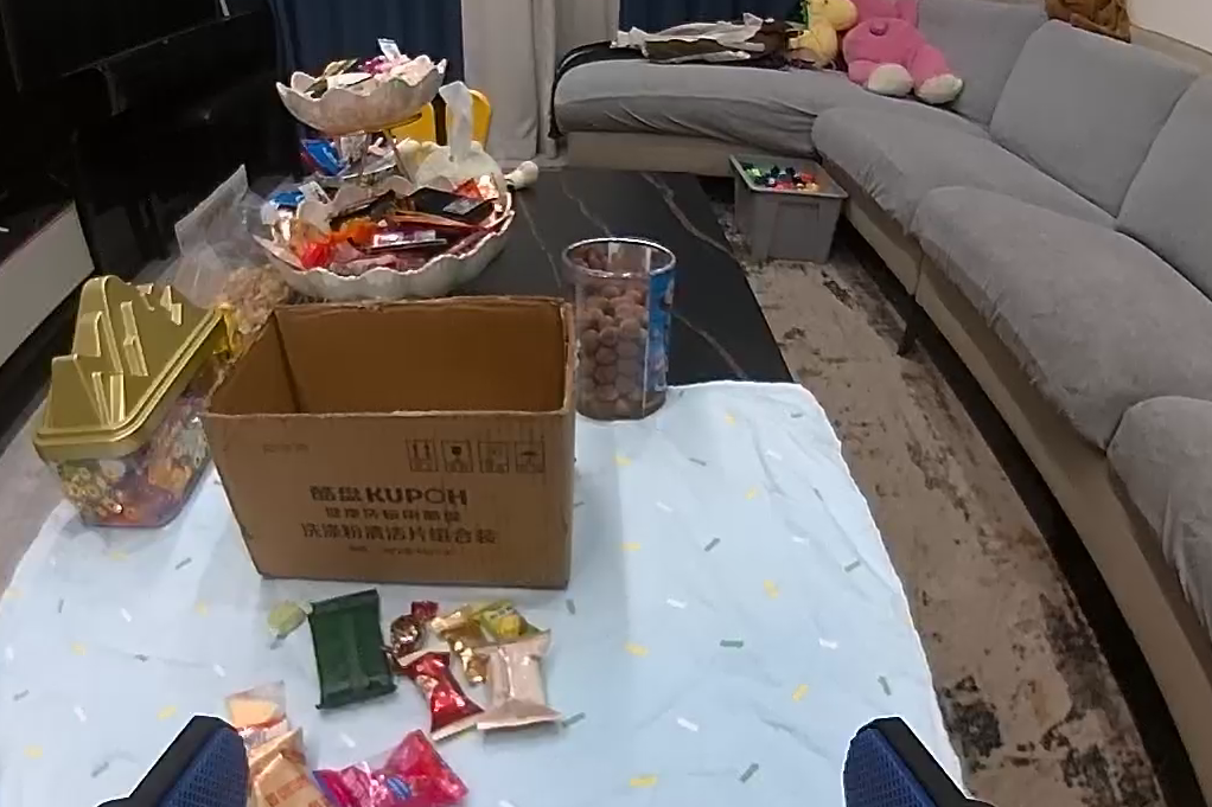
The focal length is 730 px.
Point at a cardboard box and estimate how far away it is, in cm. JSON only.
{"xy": [381, 440], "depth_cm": 41.8}
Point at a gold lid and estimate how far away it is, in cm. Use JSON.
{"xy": [144, 343], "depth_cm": 53.6}
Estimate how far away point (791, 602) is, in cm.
48.5
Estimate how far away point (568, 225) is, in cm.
99.6
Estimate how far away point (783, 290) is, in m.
1.687
